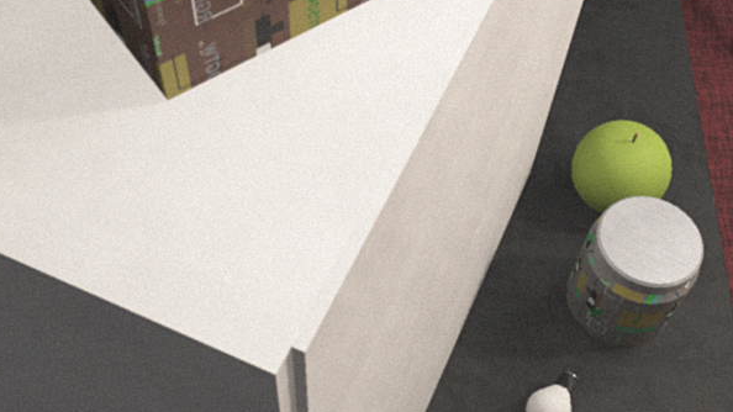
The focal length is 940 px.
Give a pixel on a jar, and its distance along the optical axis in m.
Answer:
[634, 270], 0.640 m

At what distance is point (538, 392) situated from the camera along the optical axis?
662 millimetres

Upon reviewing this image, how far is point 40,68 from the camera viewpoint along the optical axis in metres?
0.258

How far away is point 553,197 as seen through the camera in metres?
0.786

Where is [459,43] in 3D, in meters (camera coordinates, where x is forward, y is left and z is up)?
(0.269, -0.027, 0.047)

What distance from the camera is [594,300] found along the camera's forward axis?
0.679 m

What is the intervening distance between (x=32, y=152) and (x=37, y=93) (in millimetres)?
20

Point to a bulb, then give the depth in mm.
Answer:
(552, 405), 651 mm

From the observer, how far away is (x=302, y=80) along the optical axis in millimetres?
259

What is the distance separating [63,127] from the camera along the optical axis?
0.248 m

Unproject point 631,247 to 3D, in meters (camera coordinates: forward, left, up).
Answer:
(0.650, -0.184, -0.029)

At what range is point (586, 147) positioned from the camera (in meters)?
0.744

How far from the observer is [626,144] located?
0.728m
